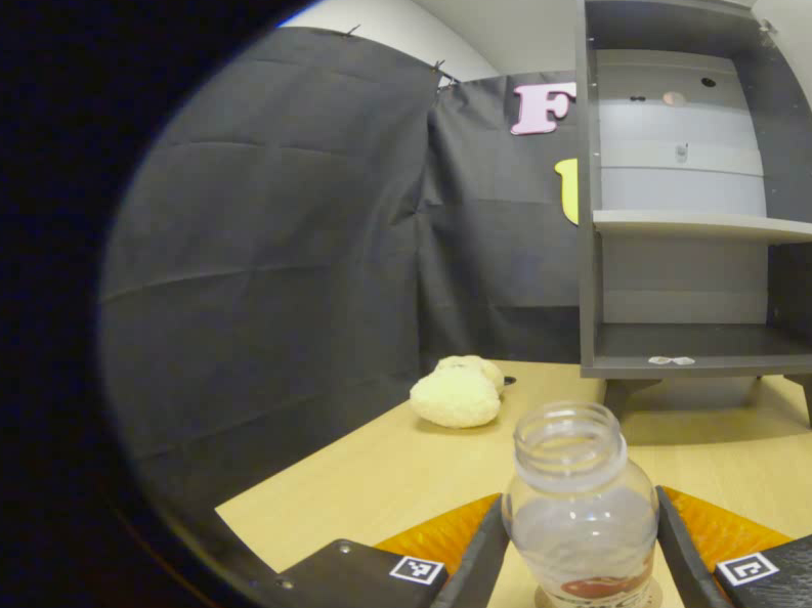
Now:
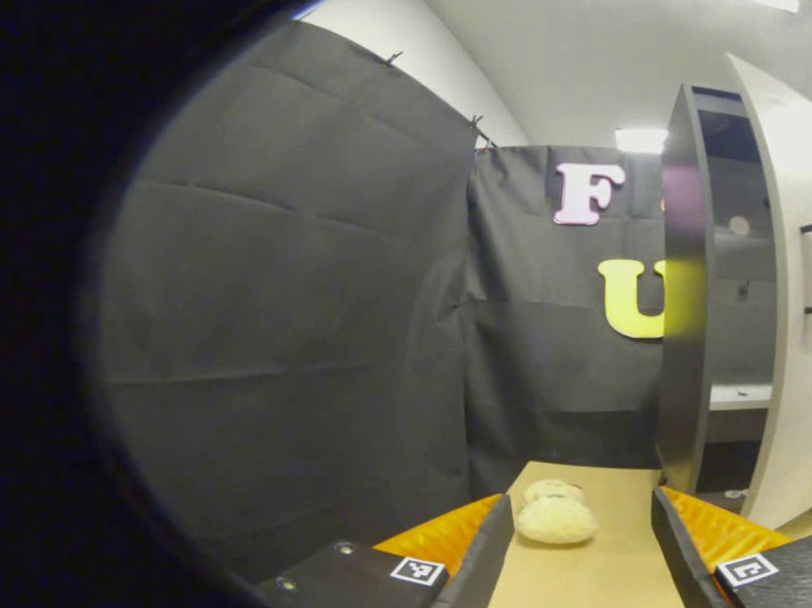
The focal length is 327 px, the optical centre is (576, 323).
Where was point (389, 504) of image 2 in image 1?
[340, 408]
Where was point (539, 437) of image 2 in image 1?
[493, 336]
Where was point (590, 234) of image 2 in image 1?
[546, 141]
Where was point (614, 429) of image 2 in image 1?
[573, 327]
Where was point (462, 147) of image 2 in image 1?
[424, 86]
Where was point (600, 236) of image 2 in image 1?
[557, 141]
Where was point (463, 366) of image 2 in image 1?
[422, 272]
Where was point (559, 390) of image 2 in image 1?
[514, 287]
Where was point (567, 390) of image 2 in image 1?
[522, 286]
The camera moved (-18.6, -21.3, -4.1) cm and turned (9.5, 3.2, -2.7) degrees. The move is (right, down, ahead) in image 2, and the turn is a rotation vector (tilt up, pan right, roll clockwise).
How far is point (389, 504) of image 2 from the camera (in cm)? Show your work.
Same point in image 1: (340, 408)
Lens distortion: too large to triangulate
Depth ≈ 64.6 cm
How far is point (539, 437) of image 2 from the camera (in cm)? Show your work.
Same point in image 1: (493, 336)
Lens distortion: too large to triangulate
Depth ≈ 100.4 cm
